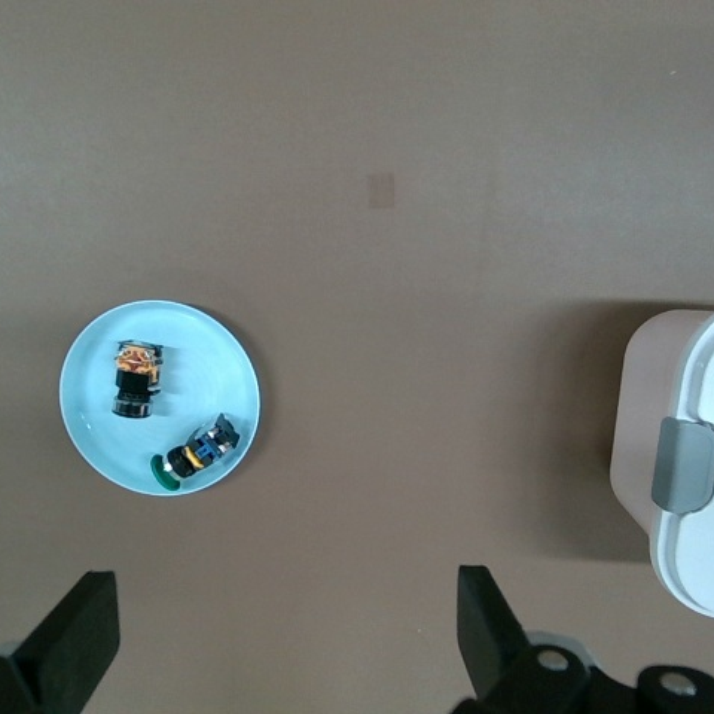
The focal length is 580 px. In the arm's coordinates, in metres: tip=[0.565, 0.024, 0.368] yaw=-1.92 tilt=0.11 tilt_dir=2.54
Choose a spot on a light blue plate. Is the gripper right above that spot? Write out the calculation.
Light blue plate: pixel (208, 378)
Spot straight below the gripper: (327, 351)
Error right in the image: about -0.112 m
Error up in the image: about -0.024 m
Image right, in the arm's axes = (cos(yaw), sin(yaw)) = (cos(-1.92), sin(-1.92)) = (-0.342, -0.940)
Image up, in the arm's axes = (-sin(yaw), cos(yaw)) = (0.940, -0.342)
Move = error right * image right + error up * image up = -0.112 * (-0.342, -0.940) + (-0.024) * (0.940, -0.342) = (0.016, 0.113) m
New position = tip + move = (0.565, 0.024) + (0.016, 0.113) = (0.581, 0.137) m
Distance to move = sqrt(0.016^2 + 0.113^2) = 0.114 m
Lined up (within 0.02 m)? 0.114 >= 0.02, so no
